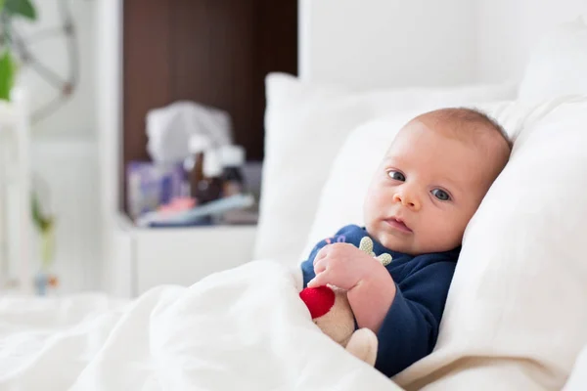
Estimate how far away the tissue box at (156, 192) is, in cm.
242.4
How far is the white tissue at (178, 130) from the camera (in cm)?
253.5
